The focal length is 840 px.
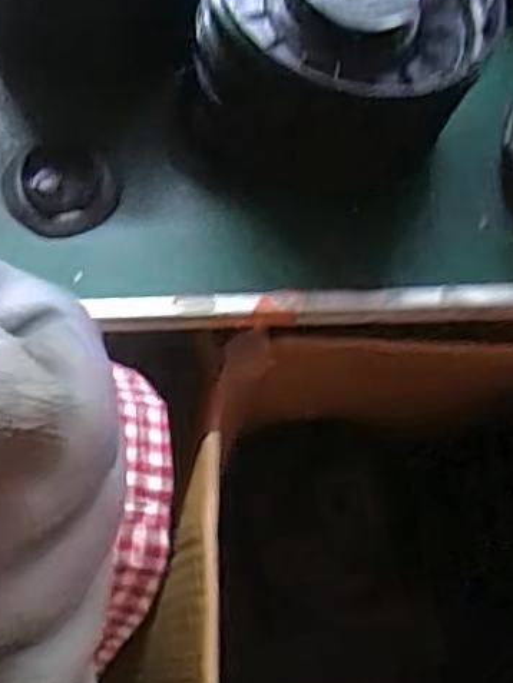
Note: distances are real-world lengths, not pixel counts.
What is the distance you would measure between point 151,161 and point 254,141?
0.06 metres

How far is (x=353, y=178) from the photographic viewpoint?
45.1 cm

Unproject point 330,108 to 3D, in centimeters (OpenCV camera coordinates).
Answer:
(3.9, -12.2, 43.3)

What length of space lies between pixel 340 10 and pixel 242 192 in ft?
0.36

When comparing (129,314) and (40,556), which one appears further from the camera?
(129,314)

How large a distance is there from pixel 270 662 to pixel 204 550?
21.5cm

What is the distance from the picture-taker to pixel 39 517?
17.5 cm

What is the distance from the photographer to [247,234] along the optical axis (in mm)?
462

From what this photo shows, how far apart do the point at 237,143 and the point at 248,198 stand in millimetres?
31

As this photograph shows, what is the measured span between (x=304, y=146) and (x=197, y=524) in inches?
8.05

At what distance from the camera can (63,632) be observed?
0.606 feet

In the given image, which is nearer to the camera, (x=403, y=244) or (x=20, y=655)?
(x=20, y=655)

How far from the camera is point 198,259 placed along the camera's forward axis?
0.46 metres

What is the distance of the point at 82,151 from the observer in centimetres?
44.2

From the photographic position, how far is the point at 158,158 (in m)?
0.44

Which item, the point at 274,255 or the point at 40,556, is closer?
the point at 40,556

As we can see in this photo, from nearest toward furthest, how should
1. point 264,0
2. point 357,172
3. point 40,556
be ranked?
point 40,556 → point 264,0 → point 357,172

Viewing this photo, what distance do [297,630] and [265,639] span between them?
0.02 metres

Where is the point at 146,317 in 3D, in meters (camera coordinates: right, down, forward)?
(-0.056, -0.013, 0.427)

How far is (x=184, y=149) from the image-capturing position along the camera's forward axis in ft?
1.44

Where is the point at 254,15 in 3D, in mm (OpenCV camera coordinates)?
(0, -161, 401)

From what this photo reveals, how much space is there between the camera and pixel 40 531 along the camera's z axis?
0.578 feet

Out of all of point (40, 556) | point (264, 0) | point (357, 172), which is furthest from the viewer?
point (357, 172)
